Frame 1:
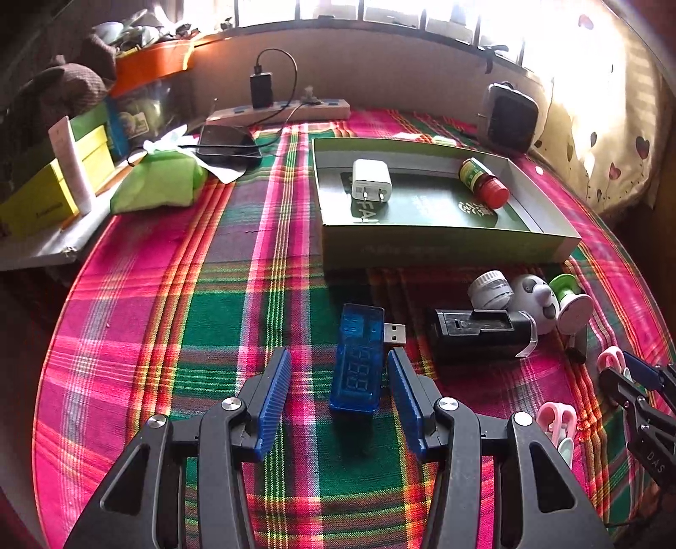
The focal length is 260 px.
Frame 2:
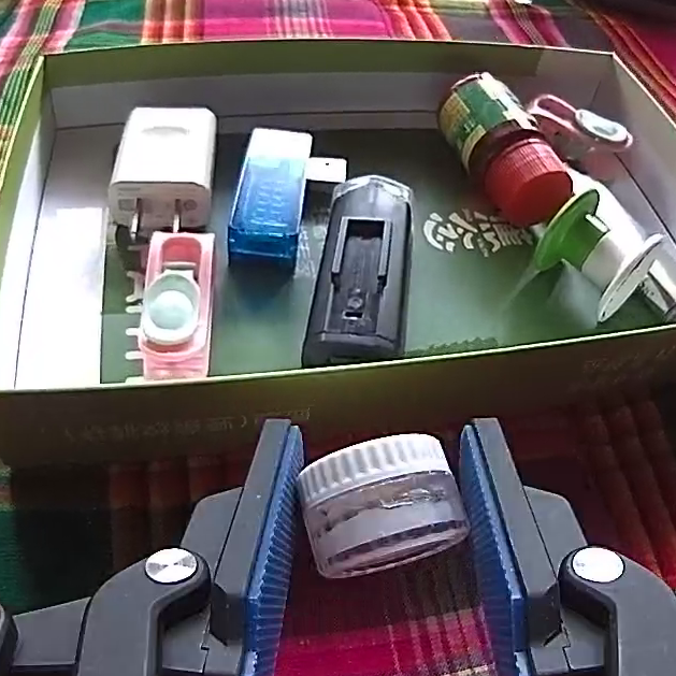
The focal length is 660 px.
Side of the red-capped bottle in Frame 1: right.
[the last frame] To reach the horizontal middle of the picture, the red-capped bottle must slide left.
